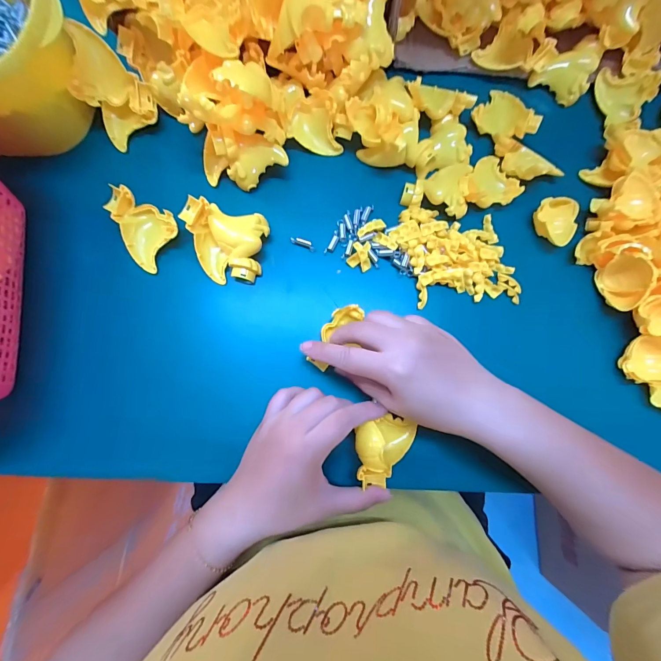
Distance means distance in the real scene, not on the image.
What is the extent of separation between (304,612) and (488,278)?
0.323 metres

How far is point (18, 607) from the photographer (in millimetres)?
342

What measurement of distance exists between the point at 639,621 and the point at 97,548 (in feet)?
1.938

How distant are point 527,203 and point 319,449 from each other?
1.064ft

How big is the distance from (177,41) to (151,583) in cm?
46.6

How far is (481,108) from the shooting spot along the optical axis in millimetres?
356

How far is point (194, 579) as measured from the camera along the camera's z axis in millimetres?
261

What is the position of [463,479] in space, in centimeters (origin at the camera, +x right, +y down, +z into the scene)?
(12.2, 13.7, 30.8)

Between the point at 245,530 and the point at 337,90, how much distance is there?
39.9 centimetres

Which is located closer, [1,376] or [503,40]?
[1,376]

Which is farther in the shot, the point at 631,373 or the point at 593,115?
the point at 593,115

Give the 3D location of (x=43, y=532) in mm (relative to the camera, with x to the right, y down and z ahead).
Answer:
(-310, 218, 361)

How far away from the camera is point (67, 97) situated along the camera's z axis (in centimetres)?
30.7

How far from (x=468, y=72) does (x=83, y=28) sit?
0.382 meters

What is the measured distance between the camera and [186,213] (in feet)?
1.040

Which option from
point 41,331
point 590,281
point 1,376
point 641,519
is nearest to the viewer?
point 641,519

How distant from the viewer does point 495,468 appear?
0.298 metres

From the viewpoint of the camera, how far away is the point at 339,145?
0.353 meters

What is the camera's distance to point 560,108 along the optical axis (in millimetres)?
381

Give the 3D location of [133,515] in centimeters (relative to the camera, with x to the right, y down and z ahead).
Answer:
(-32.0, 30.0, 54.4)

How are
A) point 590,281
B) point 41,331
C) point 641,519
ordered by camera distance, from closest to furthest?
point 641,519 → point 41,331 → point 590,281

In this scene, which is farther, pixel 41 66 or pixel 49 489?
pixel 49 489

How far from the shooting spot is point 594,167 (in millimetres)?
366
